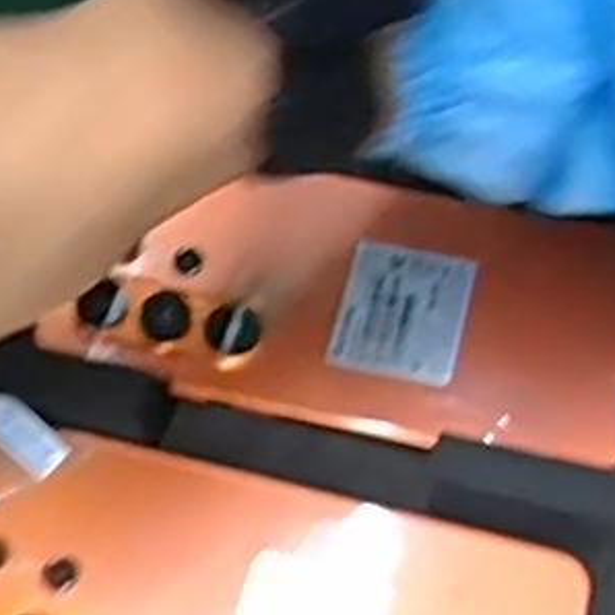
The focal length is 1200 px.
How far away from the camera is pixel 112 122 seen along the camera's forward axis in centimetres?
22.5

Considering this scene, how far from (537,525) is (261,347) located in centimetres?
9.3

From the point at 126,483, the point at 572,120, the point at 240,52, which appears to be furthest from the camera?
the point at 126,483

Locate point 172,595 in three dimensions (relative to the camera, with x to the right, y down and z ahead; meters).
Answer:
(-0.035, 0.075, 0.314)

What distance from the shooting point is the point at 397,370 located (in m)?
0.336

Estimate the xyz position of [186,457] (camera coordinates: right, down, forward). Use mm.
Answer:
(-33, 41, 333)

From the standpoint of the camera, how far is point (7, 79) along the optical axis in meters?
0.222

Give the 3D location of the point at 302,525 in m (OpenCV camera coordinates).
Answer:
(-0.001, 0.058, 0.320)

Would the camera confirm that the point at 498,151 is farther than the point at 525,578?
No

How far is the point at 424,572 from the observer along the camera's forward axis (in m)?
0.311

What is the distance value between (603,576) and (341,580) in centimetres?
6.7

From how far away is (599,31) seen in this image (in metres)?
0.238

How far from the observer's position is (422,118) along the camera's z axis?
0.832ft

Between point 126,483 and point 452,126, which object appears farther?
point 126,483

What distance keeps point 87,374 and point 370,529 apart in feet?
0.296

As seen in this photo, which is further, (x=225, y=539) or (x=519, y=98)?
(x=225, y=539)

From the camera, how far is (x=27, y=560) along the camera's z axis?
320mm

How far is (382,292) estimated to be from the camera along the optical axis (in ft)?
1.138

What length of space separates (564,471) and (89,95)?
0.517 feet

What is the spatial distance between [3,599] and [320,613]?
0.082 meters

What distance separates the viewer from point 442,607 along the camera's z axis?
1.008ft

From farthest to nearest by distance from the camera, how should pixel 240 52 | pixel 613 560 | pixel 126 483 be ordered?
pixel 126 483
pixel 613 560
pixel 240 52
